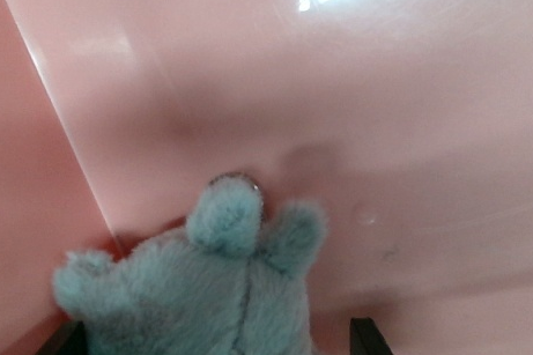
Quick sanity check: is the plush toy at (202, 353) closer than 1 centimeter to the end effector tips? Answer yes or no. No.
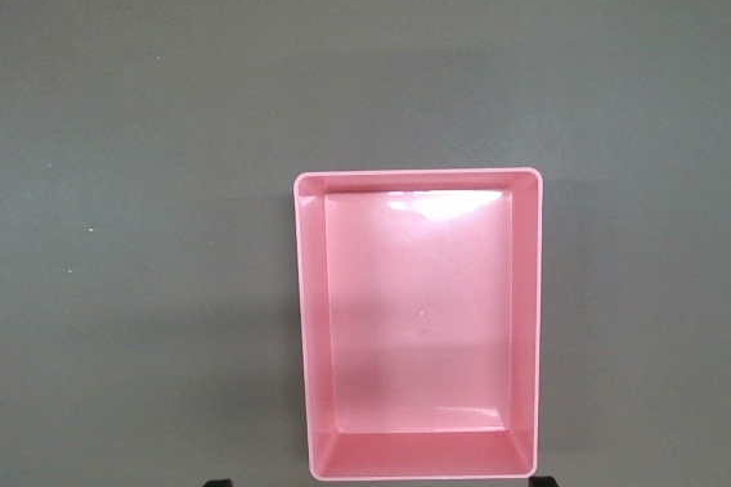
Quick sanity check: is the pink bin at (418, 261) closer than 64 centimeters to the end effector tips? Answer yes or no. Yes.
